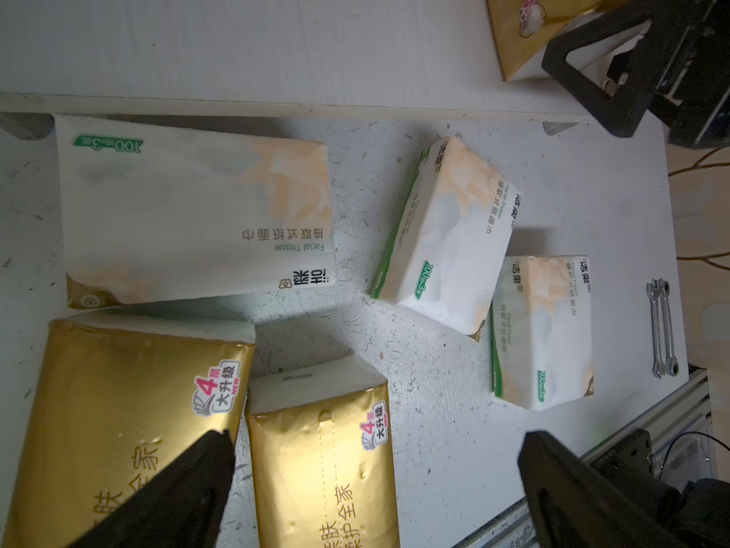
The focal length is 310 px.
Starting at the gold tissue pack seen at (316, 412) in the picture, would you move down or up to reach the white pack seen at (450, 238)? Up.
How should the gripper move sideways to get away from the white pack seen at (450, 238): to the left or to the right? Left.
So in this shot, is the gold tissue pack seen at (316, 412) right or left of the white pack seen at (450, 238)? Left.
Can you tell me whether moving the gripper 0.04 m forward would leave its fingertips short of the gold tissue pack seen at (316, 412)? (yes/no) Yes.
